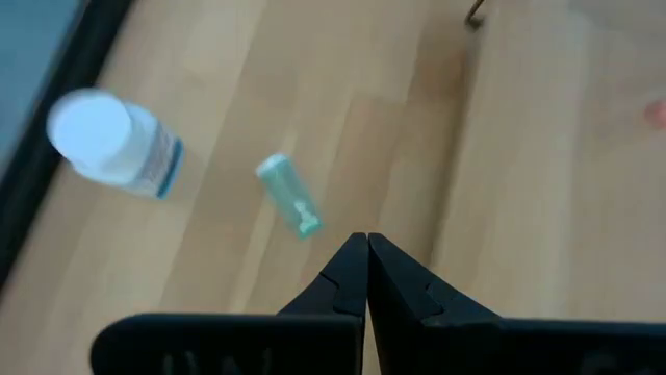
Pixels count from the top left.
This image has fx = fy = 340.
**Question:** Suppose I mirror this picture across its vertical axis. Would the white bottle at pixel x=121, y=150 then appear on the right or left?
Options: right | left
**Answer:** right

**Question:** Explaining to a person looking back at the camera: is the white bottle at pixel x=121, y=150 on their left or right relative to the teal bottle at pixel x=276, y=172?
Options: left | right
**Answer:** right

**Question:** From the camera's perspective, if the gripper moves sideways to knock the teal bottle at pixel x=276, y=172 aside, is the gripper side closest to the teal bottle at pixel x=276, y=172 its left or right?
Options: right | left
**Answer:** left

